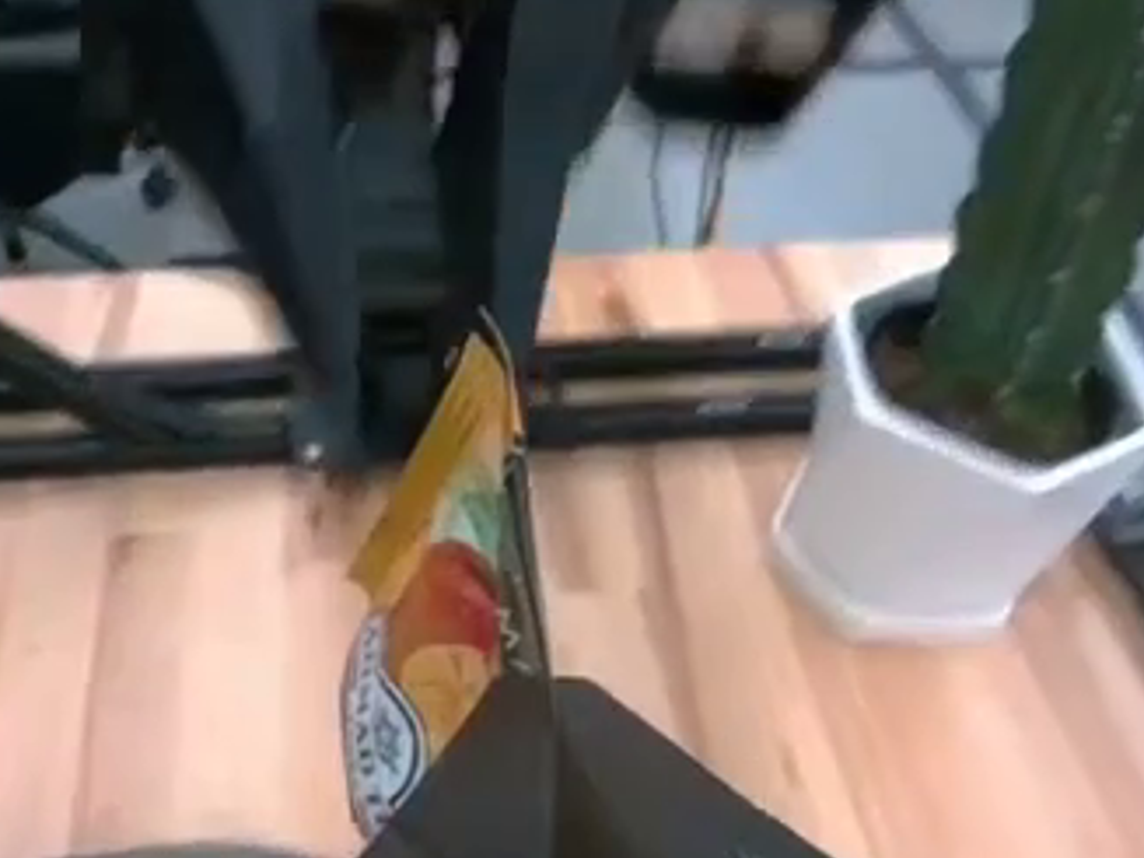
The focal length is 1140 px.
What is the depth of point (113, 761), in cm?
51.3
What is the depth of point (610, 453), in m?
0.646
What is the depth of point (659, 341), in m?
0.680
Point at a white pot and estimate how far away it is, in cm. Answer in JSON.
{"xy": [921, 527], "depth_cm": 49.2}
